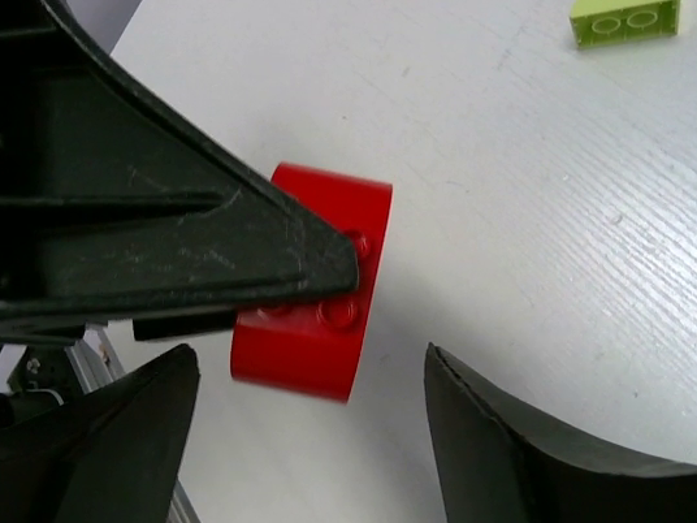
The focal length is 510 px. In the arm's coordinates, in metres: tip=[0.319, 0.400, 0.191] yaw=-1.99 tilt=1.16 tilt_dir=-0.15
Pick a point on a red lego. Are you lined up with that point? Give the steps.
Red lego: pixel (293, 346)
Where the gripper would land if lowered straight down: (310, 358)
Gap right in the image ≈ 0.014 m, after correcting for the viewing angle (in raw pixels, the point is left of the landing spot)
Gap up in the image ≈ 0.000 m
Image right, in the arm's axes = (cos(yaw), sin(yaw)) = (cos(-1.99), sin(-1.99)) = (-0.407, -0.913)
Image up, in the arm's axes = (-sin(yaw), cos(yaw)) = (0.913, -0.407)
Move = gap right × image right + gap up × image up = 0.014 × (-0.407, -0.913) + 0.000 × (0.913, -0.407) = (-0.006, -0.013) m
Goal = tip + move = (0.319, 0.400) + (-0.006, -0.013) = (0.313, 0.387) m
Length of the move = √((-0.006)² + (-0.013)²) = 0.014 m
Lined up (within 0.02 m)? 0.014 < 0.02, so yes
